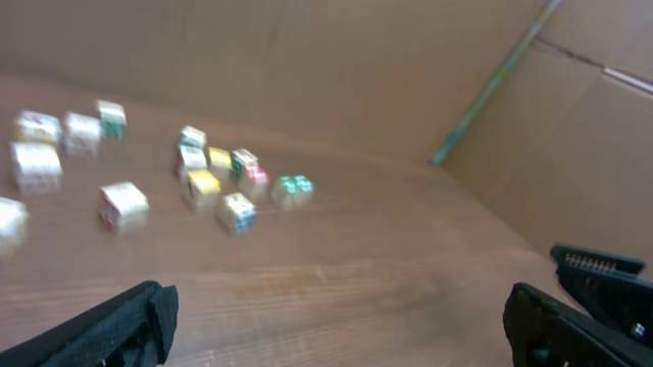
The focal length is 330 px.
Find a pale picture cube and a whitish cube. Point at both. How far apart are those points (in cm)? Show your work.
Pale picture cube: at (123, 205), depth ≈ 32.1 cm
Whitish cube: at (37, 125), depth ≈ 35.1 cm
Offset across the image ≈ 13.9 cm
Depth offset = 35.1 - 32.1 = 3.0 cm
Total distance = sqrt(offset across the image^2 + depth offset^2) = sqrt(13.9^2 + 3.0^2) = 14.2 cm
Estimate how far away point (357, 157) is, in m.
0.83
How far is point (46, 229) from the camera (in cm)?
29.6
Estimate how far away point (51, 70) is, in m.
0.48
